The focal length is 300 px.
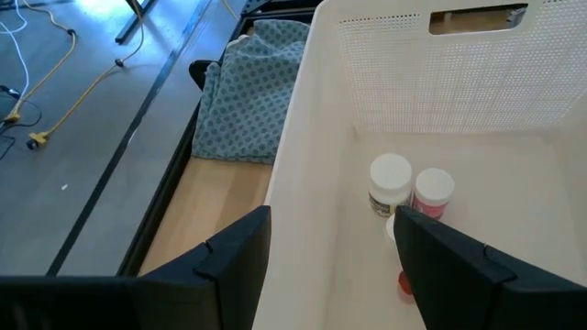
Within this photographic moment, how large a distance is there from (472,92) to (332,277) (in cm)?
28.7

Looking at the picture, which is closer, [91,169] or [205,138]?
[205,138]

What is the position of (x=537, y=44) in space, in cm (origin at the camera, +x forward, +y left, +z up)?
(30.0, -24.7, 12.6)

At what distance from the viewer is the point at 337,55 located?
35.1cm

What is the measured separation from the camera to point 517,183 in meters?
0.370

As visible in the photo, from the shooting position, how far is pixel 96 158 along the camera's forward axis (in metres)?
1.956

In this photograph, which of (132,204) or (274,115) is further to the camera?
(132,204)

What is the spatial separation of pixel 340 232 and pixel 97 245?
1.702 m

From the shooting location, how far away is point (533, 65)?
319 millimetres

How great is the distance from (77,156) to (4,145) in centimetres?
79.7

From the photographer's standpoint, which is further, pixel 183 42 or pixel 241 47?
pixel 183 42

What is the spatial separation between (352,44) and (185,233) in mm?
358

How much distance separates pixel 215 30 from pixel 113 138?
116.4cm

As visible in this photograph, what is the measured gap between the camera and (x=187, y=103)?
2.039 metres

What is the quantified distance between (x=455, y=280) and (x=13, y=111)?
3.379 meters

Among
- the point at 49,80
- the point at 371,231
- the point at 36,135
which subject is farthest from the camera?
the point at 49,80

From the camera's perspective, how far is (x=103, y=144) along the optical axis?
2010 mm

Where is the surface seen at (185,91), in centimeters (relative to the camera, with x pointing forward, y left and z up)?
(210.5, 78.5, 54.6)

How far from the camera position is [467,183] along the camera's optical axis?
0.386 metres

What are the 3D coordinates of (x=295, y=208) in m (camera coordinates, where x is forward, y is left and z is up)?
(0.254, 0.000, -0.035)

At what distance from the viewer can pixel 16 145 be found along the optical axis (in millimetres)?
2229

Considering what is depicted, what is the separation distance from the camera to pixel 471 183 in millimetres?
384

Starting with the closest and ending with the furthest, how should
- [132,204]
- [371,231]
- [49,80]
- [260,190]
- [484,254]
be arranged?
[484,254] → [371,231] → [260,190] → [132,204] → [49,80]
